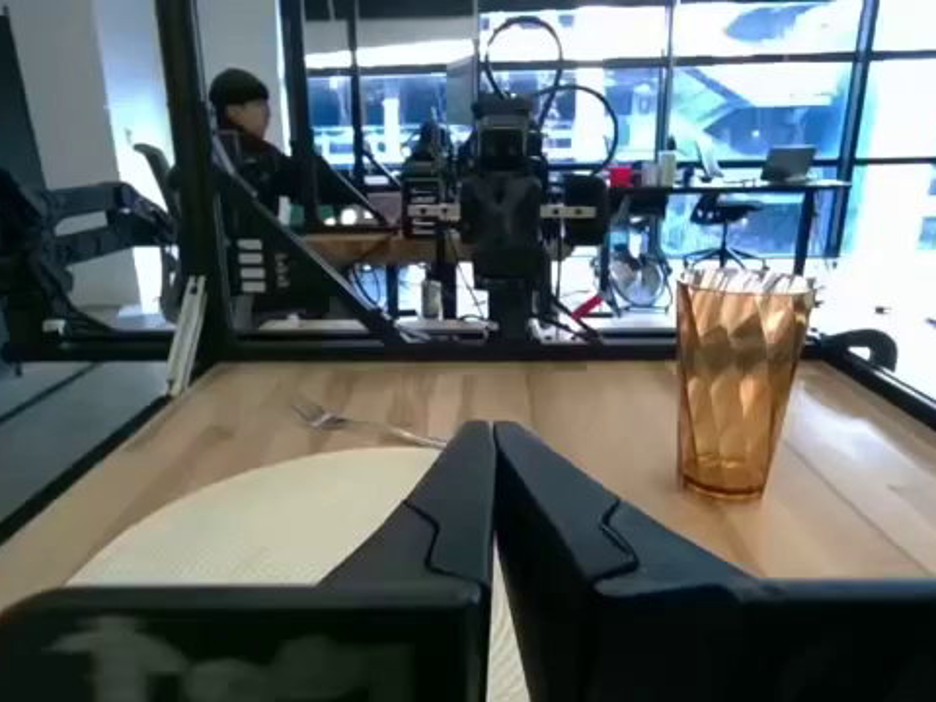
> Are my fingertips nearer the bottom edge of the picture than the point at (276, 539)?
no
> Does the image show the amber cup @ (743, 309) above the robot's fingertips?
yes
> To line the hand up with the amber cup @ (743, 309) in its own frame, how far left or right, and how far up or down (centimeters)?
right 18.5 and down 6.6
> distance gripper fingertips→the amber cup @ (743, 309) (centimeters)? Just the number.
35.8
